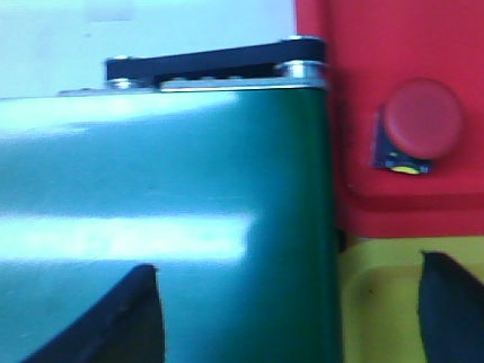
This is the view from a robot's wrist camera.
**you're the gripper. is the red button less than 30 centimetres from your fingertips? True or false?**
True.

